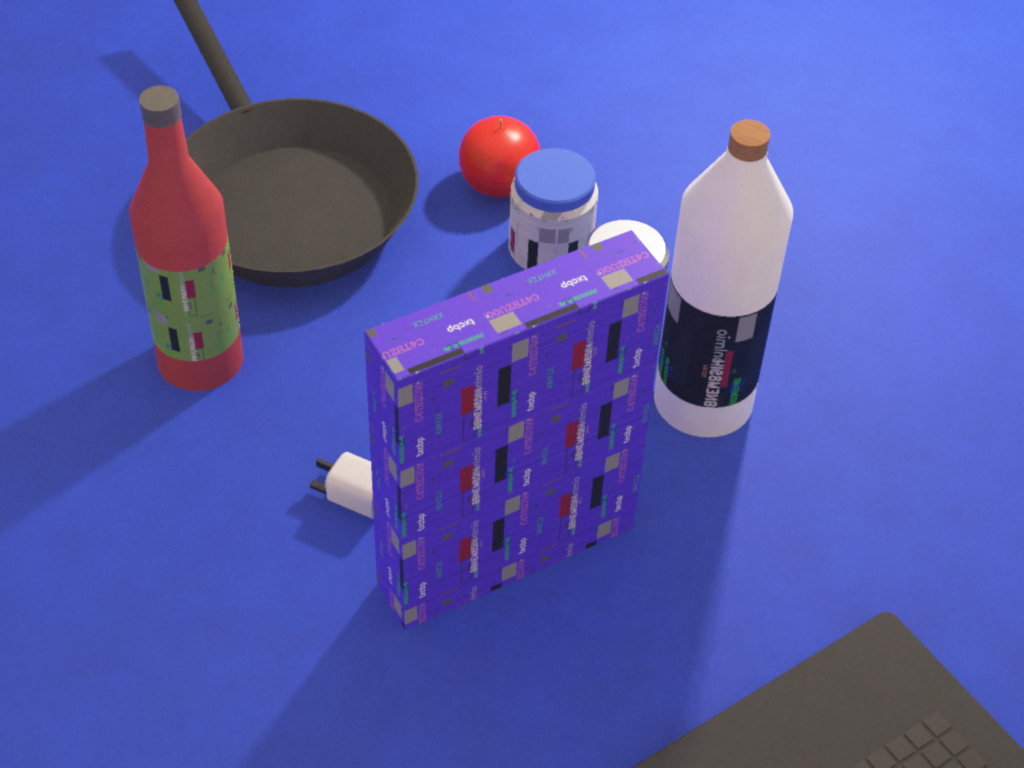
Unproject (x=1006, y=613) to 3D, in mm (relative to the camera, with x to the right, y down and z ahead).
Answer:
(400, 185, 1414)

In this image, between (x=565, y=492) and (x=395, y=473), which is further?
(x=565, y=492)

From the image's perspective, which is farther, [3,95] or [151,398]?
[3,95]

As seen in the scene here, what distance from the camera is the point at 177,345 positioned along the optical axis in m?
1.496

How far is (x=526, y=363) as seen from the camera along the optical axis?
121.5 cm

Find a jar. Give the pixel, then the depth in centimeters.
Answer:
[551,206], 157.2 centimeters

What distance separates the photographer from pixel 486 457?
1.272m

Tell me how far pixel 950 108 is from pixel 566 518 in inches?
28.05

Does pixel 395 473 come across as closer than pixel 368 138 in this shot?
Yes

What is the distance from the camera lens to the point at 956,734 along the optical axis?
4.351 feet

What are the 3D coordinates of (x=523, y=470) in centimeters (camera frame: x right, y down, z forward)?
(0.9, 6.5, 130.9)

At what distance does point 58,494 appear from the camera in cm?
146.3

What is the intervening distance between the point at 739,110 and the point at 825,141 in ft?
0.312

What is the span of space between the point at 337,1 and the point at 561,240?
1.567 feet

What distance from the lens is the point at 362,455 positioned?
1.499m

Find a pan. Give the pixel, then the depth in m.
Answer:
(298, 177), 1.716 m

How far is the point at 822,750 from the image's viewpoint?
1315mm

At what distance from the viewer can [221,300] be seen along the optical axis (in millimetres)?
1475

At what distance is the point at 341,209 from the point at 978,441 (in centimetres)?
63.3
